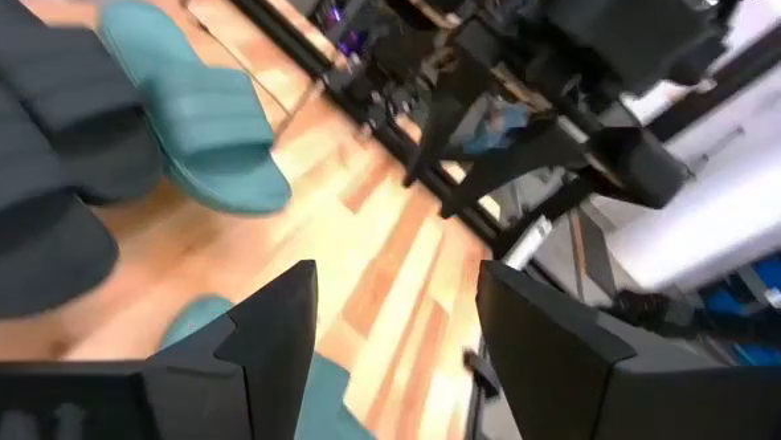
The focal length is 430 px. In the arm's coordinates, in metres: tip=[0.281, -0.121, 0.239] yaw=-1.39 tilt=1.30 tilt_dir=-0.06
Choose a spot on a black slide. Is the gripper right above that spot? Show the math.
Black slide: pixel (27, 249)
Spot straight below the gripper: below the picture
Gap right in the picture ≈ -0.095 m
Gap up in the picture ≈ 0.092 m
Picture right, in the arm's axes = (cos(yaw), sin(yaw)) = (cos(-1.39), sin(-1.39)) = (0.180, -0.984)
Picture up, in the arm's axes = (-sin(yaw), cos(yaw)) = (0.984, 0.180)
Move = gap right × picture right + gap up × picture up = -0.095 × (0.180, -0.984) + 0.092 × (0.984, 0.180) = (0.073, 0.110) m
Goal = tip + move = (0.281, -0.121) + (0.073, 0.110) = (0.354, -0.011) m
Distance to move = √(0.073² + 0.110²) = 0.132 m
Lined up (within 0.02 m)? 0.132 ≥ 0.02, so no
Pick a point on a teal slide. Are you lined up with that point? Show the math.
Teal slide: pixel (208, 121)
Spot straight below the gripper: below the picture
Gap right in the picture ≈ -0.046 m
Gap up in the picture ≈ 0.241 m
Picture right, in the arm's axes = (cos(yaw), sin(yaw)) = (cos(-1.39), sin(-1.39)) = (0.180, -0.984)
Picture up, in the arm's axes = (-sin(yaw), cos(yaw)) = (0.984, 0.180)
Move = gap right × picture right + gap up × picture up = -0.046 × (0.180, -0.984) + 0.241 × (0.984, 0.180) = (0.229, 0.089) m
Goal = tip + move = (0.281, -0.121) + (0.229, 0.089) = (0.510, -0.032) m
Distance to move = √(0.229² + 0.089²) = 0.246 m
Lined up (within 0.02 m)? 0.246 ≥ 0.02, so no
